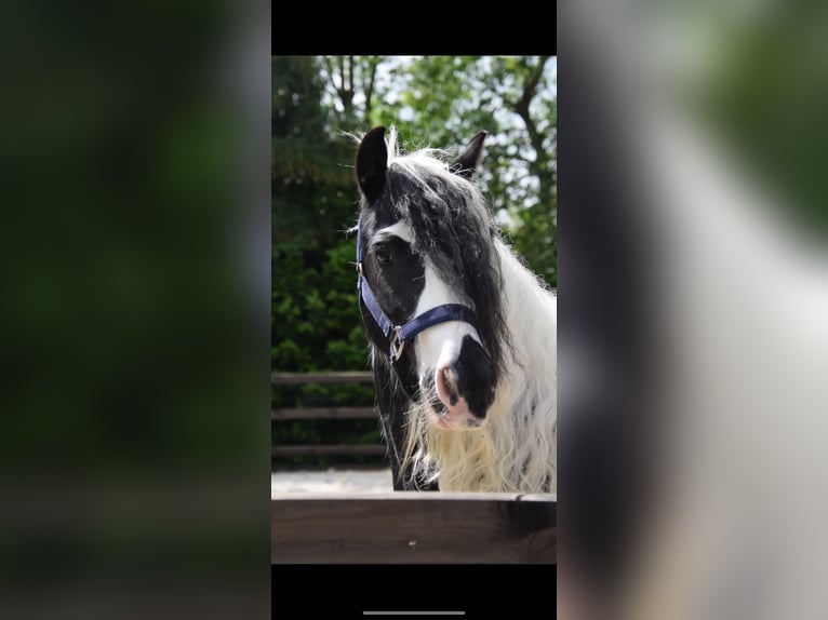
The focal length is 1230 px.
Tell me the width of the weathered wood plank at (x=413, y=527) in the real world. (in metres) 0.122
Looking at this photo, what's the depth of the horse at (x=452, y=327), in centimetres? 251.1
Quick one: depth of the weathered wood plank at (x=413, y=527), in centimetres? 217.4
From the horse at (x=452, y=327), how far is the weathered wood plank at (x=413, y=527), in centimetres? 49.2
